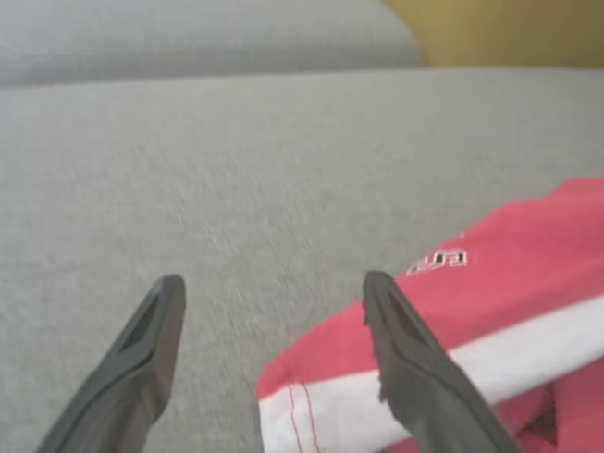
<question>Checking: how far is the spot at pixel [213, 266] from my camera right now?</question>
<answer>That's 8.1 inches.</answer>
<question>the depth at the spot at pixel [95, 310]?</question>
<answer>Roughly 7.0 inches.</answer>
<question>Which lies at the greater depth: the spot at pixel [0, 302] or the spot at pixel [204, 161]?</question>
<answer>The spot at pixel [204, 161] is further.</answer>
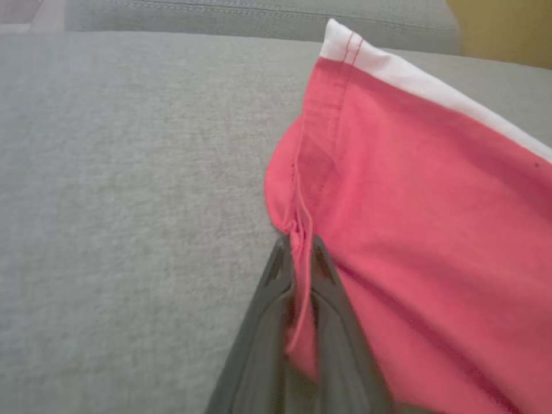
<question>Checking: how far is the spot at pixel [188, 39] from my camera right now?</question>
<answer>That's 7.8 inches.</answer>
<question>the depth at the spot at pixel [478, 93]?</question>
<answer>Roughly 7.9 inches.</answer>
<question>Which lies at the greater depth: the spot at pixel [508, 91] or the spot at pixel [272, 165]?</question>
<answer>The spot at pixel [508, 91] is further.</answer>
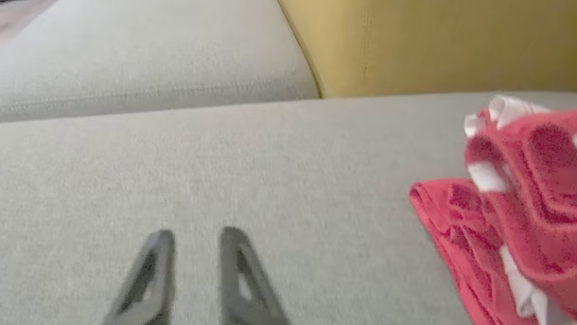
<question>Checking: how far is the spot at pixel [136, 10] from my camera right now?</question>
<answer>That's 33.7 inches.</answer>
<question>the depth at the spot at pixel [495, 84]?</question>
<answer>Roughly 24.4 inches.</answer>
<question>Which lies at the greater depth: the spot at pixel [259, 205] or the spot at pixel [457, 154]?</question>
<answer>The spot at pixel [457, 154] is further.</answer>
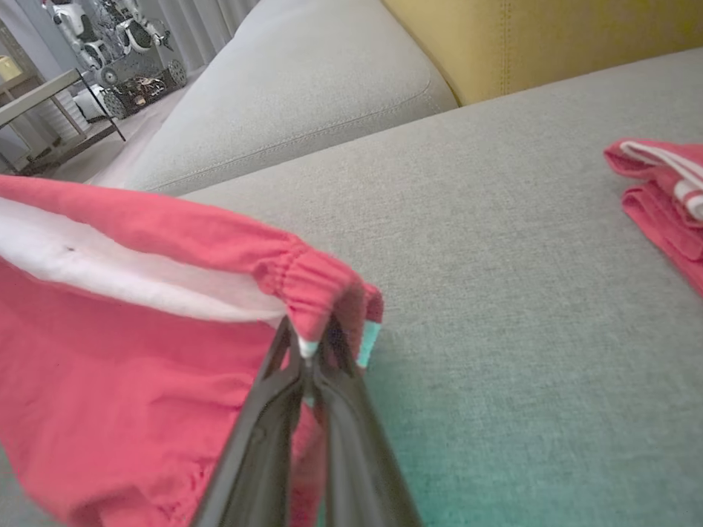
<question>Checking: how far is the spot at pixel [335, 16] from my camera right now?</question>
<answer>That's 36.4 inches.</answer>
<question>the depth at the spot at pixel [207, 92]?</question>
<answer>Roughly 29.5 inches.</answer>
<question>Which lies at the greater depth: the spot at pixel [678, 467] or the spot at pixel [136, 27]?</question>
<answer>The spot at pixel [136, 27] is further.</answer>
